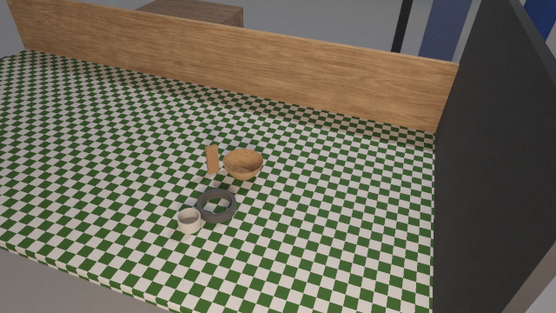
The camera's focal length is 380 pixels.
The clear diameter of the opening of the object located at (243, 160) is 106 millimeters.
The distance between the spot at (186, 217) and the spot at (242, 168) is 229 millimeters.
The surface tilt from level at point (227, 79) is 90°.
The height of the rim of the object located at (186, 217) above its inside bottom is 29 millimeters.
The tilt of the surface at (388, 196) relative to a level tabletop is 0°.
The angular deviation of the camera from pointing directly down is 52°.
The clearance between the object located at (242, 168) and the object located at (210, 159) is 12 millimeters.
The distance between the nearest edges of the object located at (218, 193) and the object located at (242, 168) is 49 millimeters.
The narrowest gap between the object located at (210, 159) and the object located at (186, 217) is 159 millimeters.
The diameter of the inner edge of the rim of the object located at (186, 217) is 49 millimeters.
